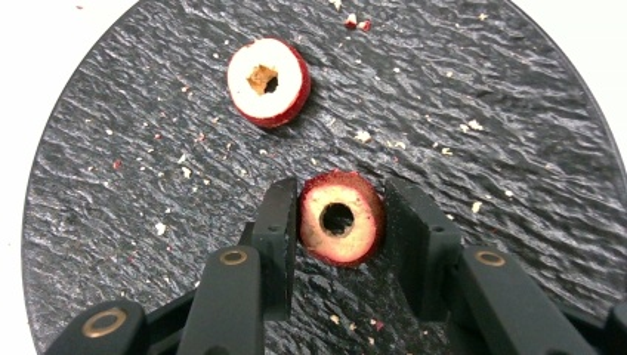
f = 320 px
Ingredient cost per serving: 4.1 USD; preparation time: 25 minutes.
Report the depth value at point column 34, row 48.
roughly 164 mm
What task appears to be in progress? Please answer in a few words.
Grasping a small ring-shaped piece.
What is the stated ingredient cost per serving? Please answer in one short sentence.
The ingredient cost per serving is 4.1 USD.
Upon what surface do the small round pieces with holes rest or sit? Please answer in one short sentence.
They are on a round, dark, textured surface.
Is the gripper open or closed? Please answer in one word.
Closed
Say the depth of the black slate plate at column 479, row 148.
roughly 105 mm
